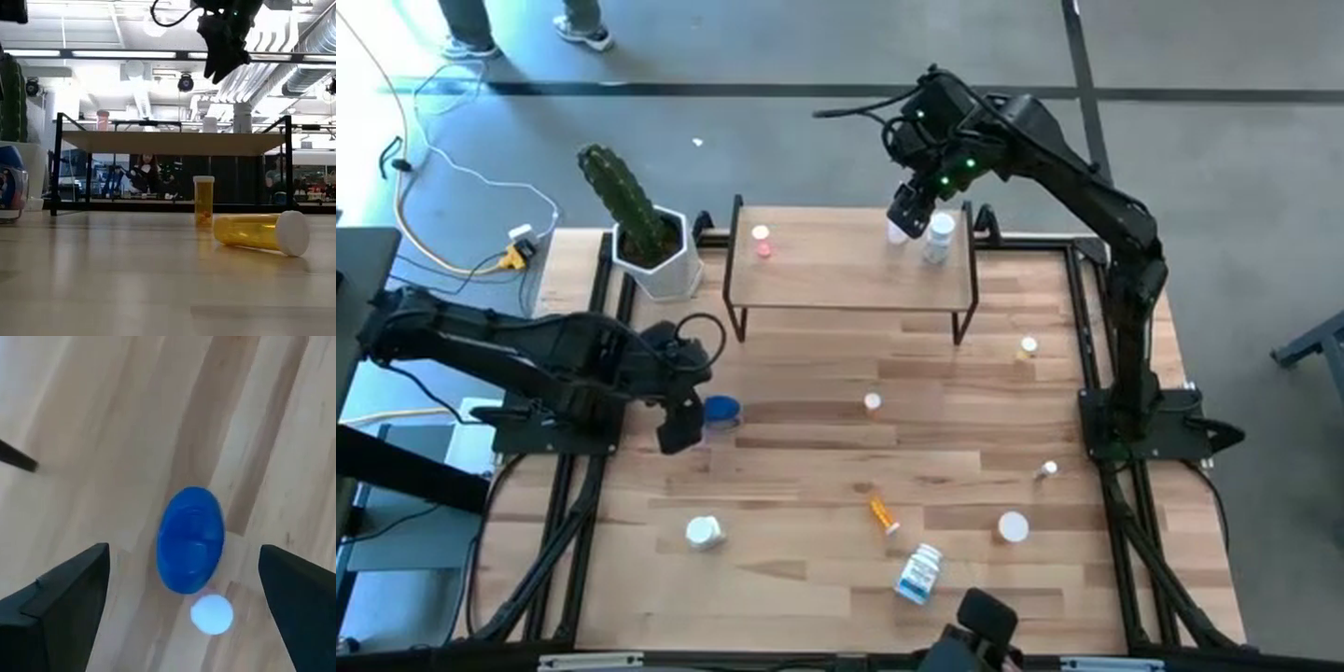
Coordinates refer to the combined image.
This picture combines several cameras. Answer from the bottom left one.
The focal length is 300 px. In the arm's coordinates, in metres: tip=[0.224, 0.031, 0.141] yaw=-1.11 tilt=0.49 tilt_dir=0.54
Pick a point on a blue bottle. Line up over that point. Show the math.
Blue bottle: pixel (191, 540)
Spot straight below the gripper: (185, 555)
Error right in the picture ≈ 0.003 m
Error up in the picture ≈ 0.010 m
Picture right, in the arm's axes = (cos(yaw), sin(yaw)) = (cos(-1.11), sin(-1.11)) = (0.445, -0.896)
Picture up, in the arm's axes = (-sin(yaw), cos(yaw)) = (0.896, 0.445)
Move = error right · picture right + error up · picture up = 0.003 · (0.445, -0.896) + 0.010 · (0.896, 0.445) = (0.010, 0.002) m
New position = tip + move = (0.224, 0.031) + (0.010, 0.002) = (0.234, 0.033) m
Length of the move = √(0.010² + 0.002²) = 0.010 m
Lined up before the move (within 0.02 m)? 0.010 < 0.02, so yes
